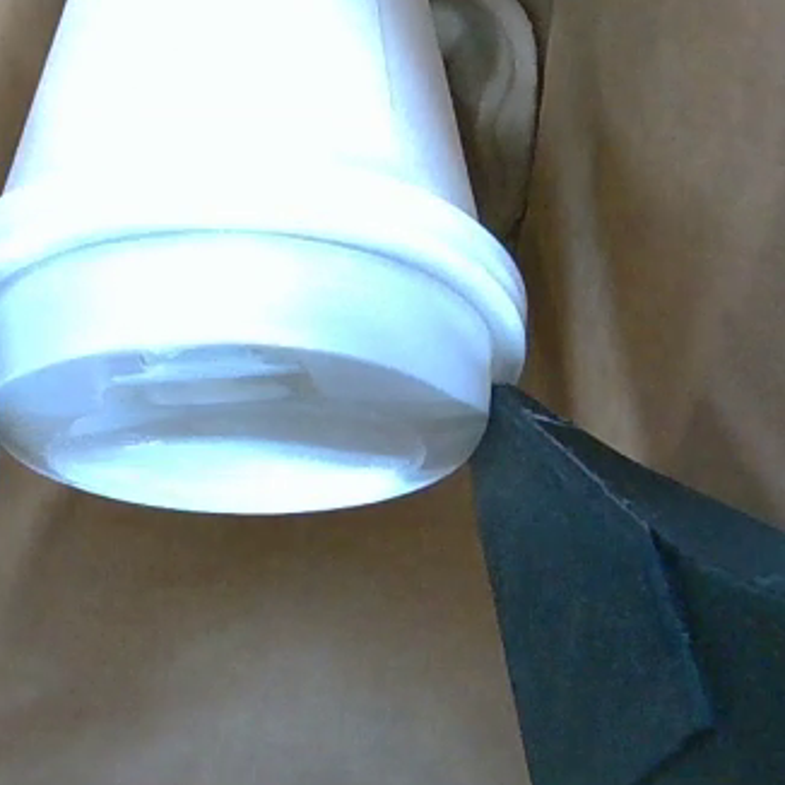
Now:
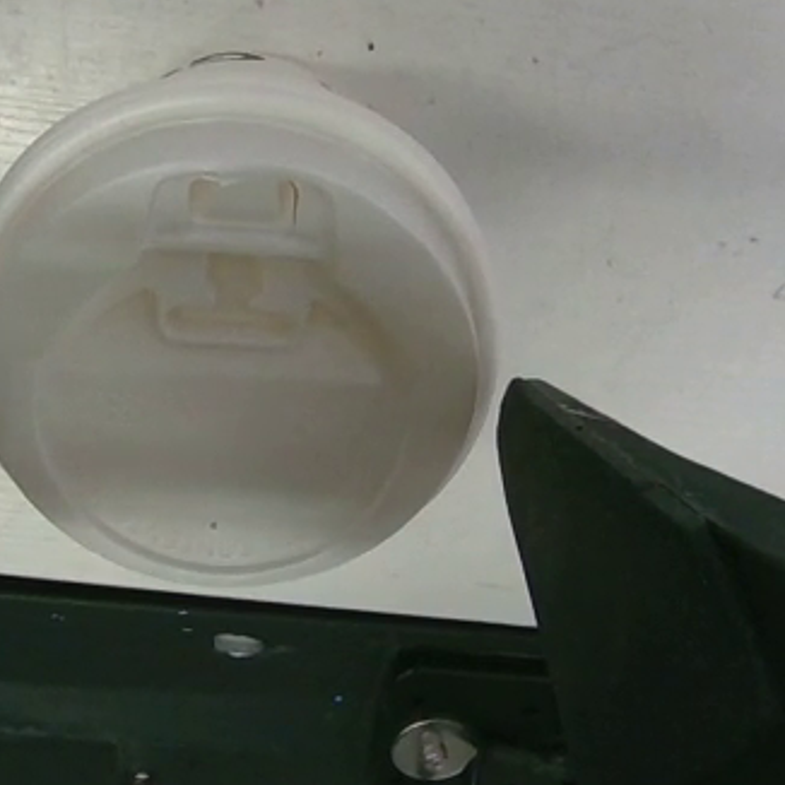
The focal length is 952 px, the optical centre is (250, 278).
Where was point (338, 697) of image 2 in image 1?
hidden
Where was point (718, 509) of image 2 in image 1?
on the gripper
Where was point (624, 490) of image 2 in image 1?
on the gripper
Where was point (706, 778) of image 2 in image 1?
on the gripper
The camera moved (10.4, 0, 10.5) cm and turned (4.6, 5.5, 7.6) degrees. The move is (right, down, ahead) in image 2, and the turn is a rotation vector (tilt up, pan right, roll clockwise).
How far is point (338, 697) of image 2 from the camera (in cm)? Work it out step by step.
Same point in image 1: hidden, so can't triangulate
Depth ~ 33.2 cm
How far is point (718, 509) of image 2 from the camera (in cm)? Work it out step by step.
Same point in image 1: it moves with the camera, so can't triangulate
Depth ~ 9.1 cm
